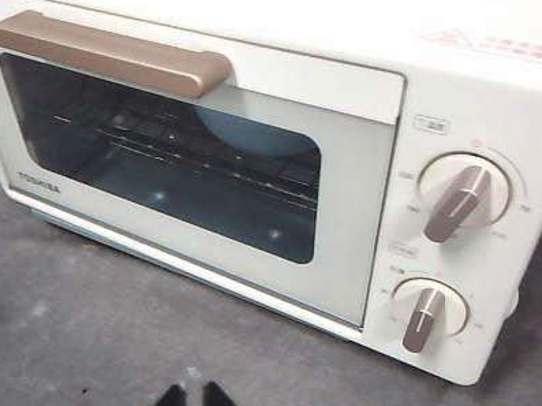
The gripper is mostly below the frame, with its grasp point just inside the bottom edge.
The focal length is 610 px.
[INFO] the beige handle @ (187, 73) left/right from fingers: Left: 0.002 m
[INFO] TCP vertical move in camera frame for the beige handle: Up
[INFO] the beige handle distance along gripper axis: 0.180 m
